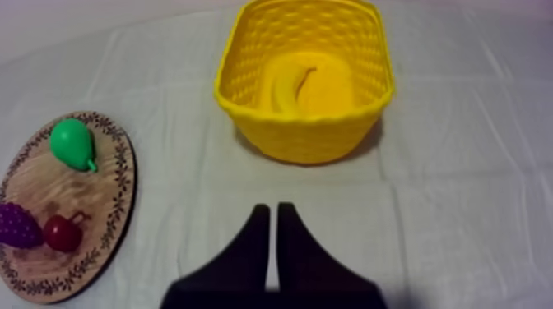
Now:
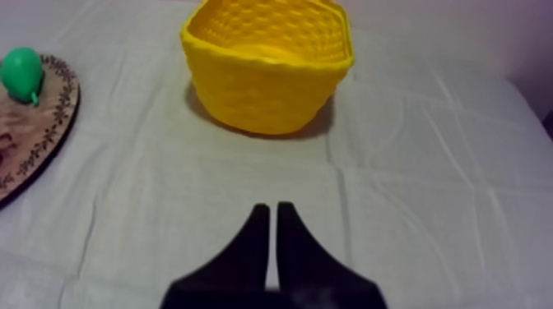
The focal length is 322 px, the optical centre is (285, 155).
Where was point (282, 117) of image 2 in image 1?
[332, 151]
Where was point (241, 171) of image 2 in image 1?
[302, 207]
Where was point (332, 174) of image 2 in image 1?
[387, 193]
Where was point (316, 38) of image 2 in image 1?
[352, 37]
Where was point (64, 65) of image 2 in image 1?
[109, 121]
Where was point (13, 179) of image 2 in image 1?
[99, 253]
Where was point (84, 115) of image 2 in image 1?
[144, 174]
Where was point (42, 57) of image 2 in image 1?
[84, 115]
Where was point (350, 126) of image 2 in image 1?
[400, 133]
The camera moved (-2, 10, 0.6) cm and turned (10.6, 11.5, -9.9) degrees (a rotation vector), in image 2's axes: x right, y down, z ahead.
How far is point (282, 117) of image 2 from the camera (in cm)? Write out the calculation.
Match in image 1: (332, 151)
Lens distortion: small
Without the rotation = (332, 151) rotated by (-10.6, -11.5, 9.9) degrees = (262, 213)
Disparity in y = 213 − 117 = 96 px
Pixels from centre = 213 − 155 = 58 px
Depth = (focal length × move down − pixels from centre × move ahead) / disparity = (322 × 10 − 58 × 0.6) / 96 = (3220 − 34.8) / 96 = 3185.2 / 96 = 33.2 cm
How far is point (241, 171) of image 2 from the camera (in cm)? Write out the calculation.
Match in image 1: (302, 207)
Lens distortion: small
Without the rotation = (302, 207) rotated by (-10.6, -11.5, 9.9) degrees = (221, 268)
Disparity in y = 268 − 171 = 97 px
Pixels from centre = 268 − 155 = 113 px
Depth = (focal length × move down − pixels from centre × move ahead) / disparity = (322 × 10 − 113 × 0.6) / 97 = (3220 − 67.8) / 97 = 3152.2 / 97 = 32.5 cm
